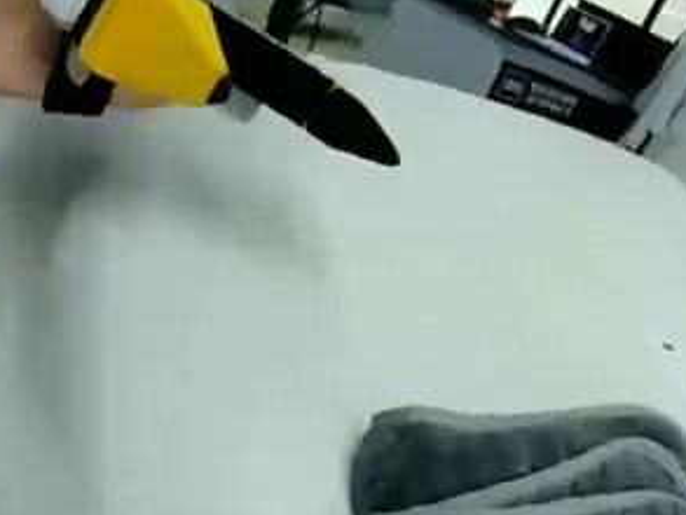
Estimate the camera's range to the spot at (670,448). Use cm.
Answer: around 20.3 cm
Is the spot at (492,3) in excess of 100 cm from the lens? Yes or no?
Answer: yes
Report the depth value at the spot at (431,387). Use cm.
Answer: around 20.9 cm
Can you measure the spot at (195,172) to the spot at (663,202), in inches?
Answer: around 26.1 in
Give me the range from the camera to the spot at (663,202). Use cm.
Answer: around 63.3 cm
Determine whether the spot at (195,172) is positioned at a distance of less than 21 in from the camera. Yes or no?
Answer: yes
